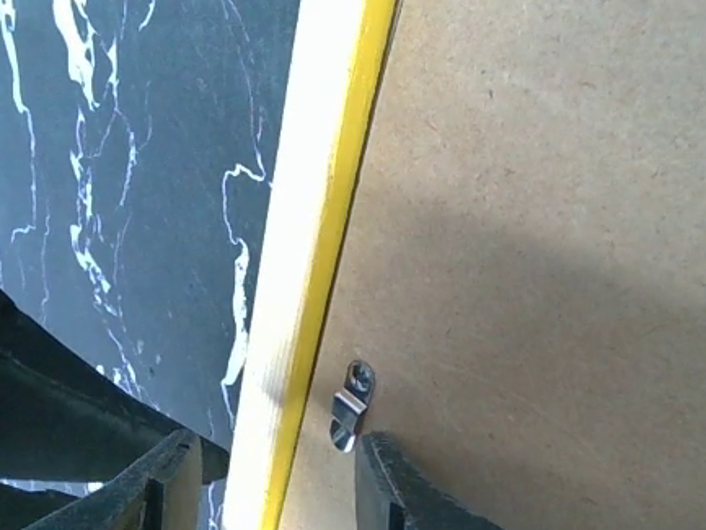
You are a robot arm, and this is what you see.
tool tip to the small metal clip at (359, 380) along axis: 13 millimeters
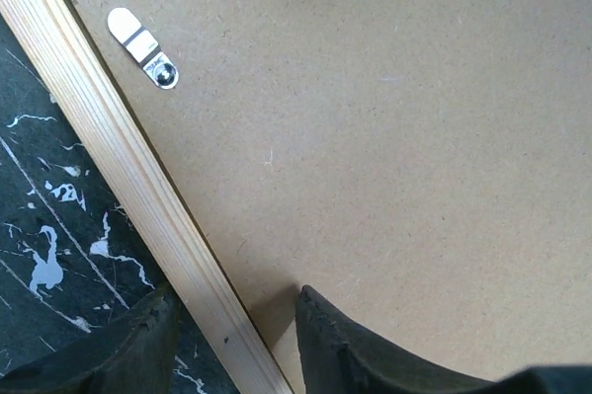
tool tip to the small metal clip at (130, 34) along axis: 41 millimeters
